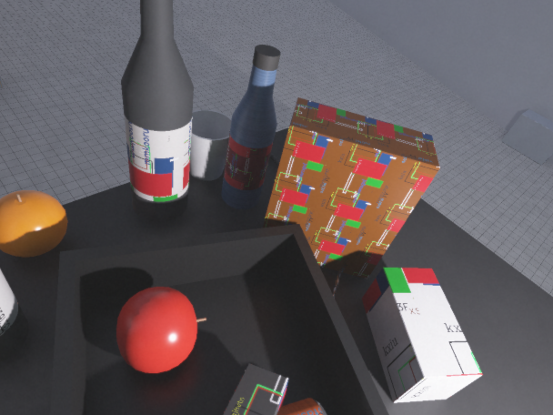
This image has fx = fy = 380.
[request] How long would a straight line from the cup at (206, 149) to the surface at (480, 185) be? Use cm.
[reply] Somewhere around 208.9 cm.
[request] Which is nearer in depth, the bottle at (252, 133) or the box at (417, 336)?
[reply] The box is closest.
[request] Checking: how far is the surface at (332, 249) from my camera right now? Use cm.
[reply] It's 49.2 cm away.
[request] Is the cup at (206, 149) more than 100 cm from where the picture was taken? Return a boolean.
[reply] false
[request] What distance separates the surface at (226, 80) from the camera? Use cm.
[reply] It's about 243.1 cm away.
